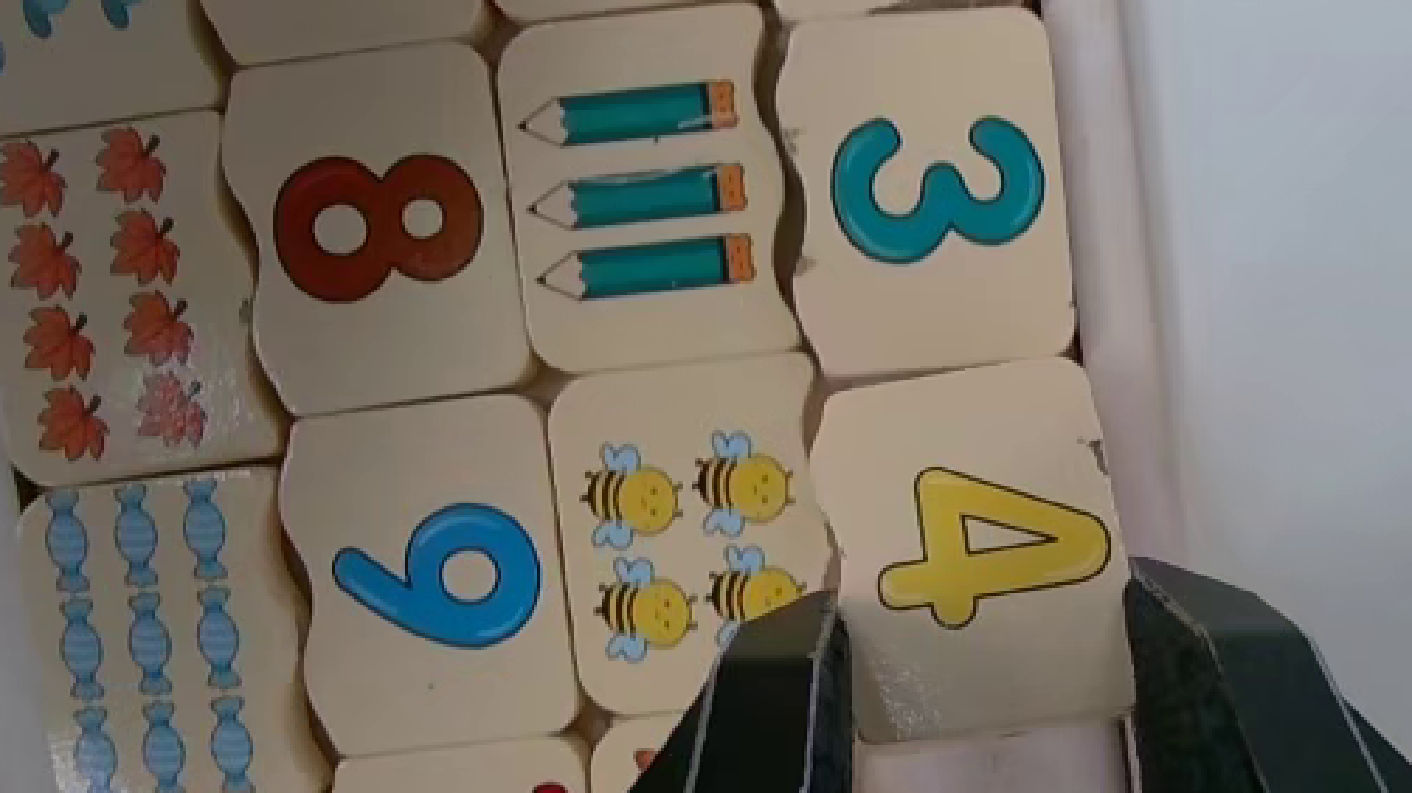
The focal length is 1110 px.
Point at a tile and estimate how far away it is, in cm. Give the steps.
Location: (364, 175)
Opposite edges: (348, 56), (397, 401)
Apparent size = sqrt((397 - 348)**2 + (401 - 56)**2) = 348 px
Actual size ~ 3.5 cm
Depth = focal length * actual size / apparent size = 1110 * 3.5 / 348 = 11.2 cm
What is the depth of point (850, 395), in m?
0.105
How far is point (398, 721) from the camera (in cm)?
11.3
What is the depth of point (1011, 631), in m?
0.096
